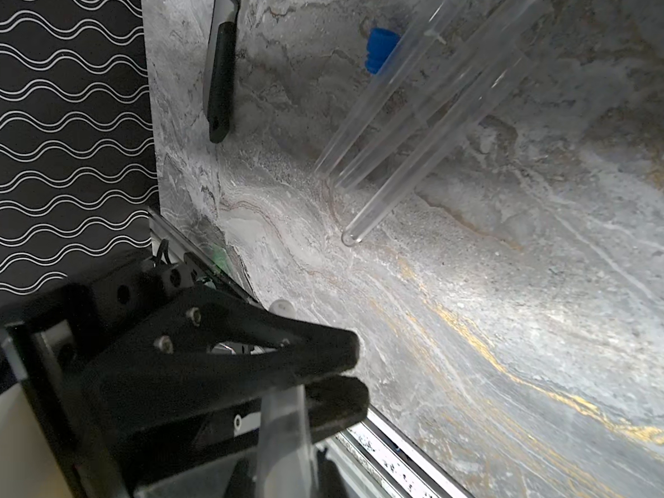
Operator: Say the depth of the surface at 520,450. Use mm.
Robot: 210mm
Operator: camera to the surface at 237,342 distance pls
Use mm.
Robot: 143mm
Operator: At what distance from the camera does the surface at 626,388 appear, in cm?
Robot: 17.1cm
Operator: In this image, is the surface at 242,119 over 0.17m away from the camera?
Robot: Yes
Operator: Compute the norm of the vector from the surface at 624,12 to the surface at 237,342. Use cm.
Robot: 18.6cm
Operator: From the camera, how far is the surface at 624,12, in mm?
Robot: 156mm
